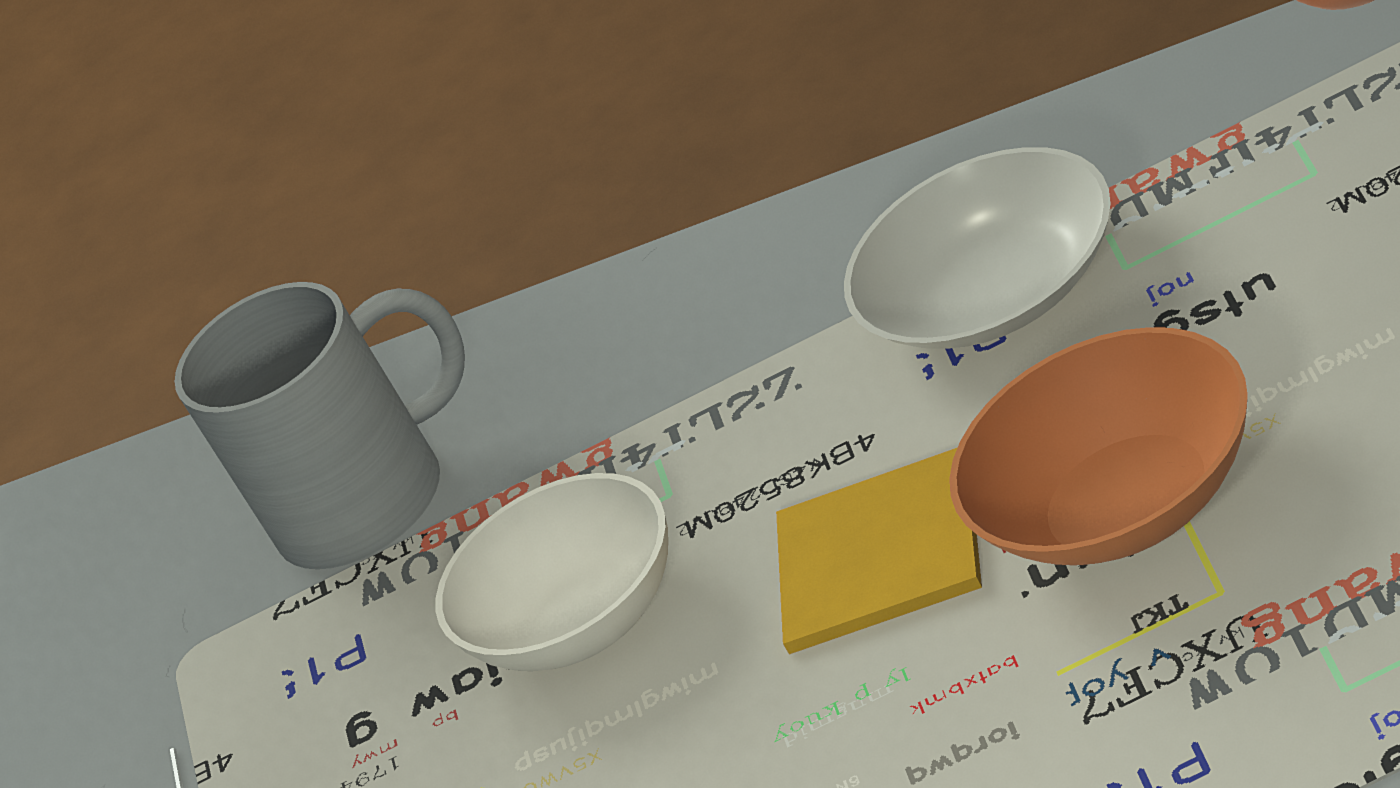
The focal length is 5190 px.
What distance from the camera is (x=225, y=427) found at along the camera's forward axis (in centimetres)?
214.9

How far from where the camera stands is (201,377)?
7.192ft

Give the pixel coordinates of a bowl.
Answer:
[1102, 447]

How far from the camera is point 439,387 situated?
2.21 m

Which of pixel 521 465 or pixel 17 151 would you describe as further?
pixel 17 151

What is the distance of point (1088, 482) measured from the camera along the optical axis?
2.02 metres

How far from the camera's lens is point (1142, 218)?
2134 millimetres

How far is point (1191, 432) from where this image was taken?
6.588 ft

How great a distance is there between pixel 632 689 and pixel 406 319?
157.8cm

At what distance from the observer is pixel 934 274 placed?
215.8 cm

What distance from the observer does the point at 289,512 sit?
217.5 cm

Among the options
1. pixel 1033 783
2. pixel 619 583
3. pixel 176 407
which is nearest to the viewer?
pixel 1033 783

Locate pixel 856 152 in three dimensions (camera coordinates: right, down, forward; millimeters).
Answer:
(106, -164, 3525)

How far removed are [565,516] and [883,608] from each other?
0.17 metres

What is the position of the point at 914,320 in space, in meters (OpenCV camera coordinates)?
(0.088, -0.030, 2.137)

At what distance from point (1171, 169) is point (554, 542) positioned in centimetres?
29.9

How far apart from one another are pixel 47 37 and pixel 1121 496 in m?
2.25

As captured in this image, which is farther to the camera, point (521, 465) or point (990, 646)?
point (521, 465)
